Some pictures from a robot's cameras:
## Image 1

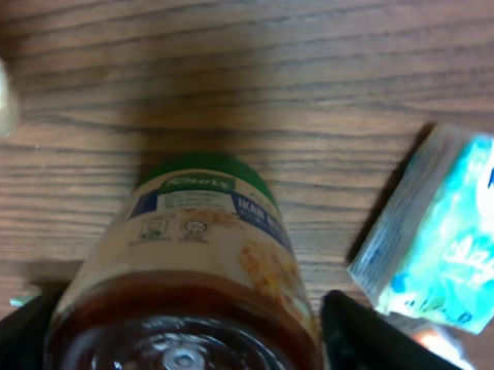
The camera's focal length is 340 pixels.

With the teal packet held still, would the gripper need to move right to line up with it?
yep
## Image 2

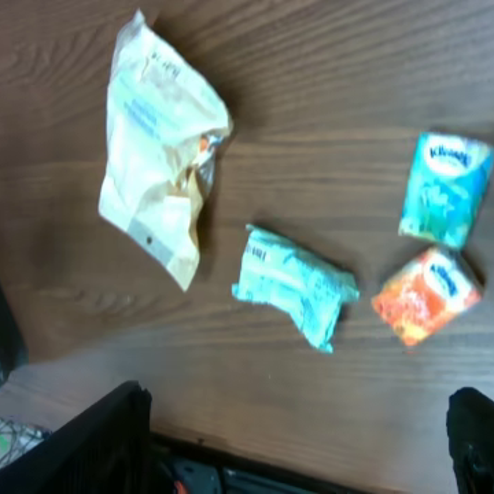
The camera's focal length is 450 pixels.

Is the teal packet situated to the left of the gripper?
yep
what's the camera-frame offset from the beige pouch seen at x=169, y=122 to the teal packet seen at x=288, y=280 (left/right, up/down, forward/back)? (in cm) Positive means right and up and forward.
[9.2, -12.7, 4.3]
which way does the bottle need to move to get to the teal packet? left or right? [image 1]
right
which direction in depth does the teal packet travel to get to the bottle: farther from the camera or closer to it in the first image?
closer
